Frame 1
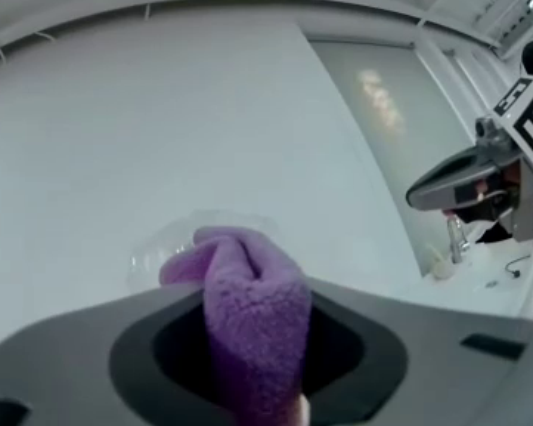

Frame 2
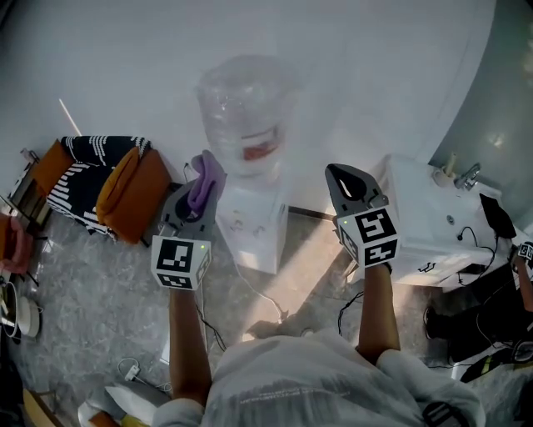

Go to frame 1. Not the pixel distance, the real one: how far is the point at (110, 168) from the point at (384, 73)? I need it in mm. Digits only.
1808
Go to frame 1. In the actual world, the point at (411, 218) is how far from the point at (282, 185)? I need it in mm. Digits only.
742
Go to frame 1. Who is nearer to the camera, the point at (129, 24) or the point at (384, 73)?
point at (129, 24)
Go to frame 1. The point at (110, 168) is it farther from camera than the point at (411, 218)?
No
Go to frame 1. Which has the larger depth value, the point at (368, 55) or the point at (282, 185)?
point at (368, 55)
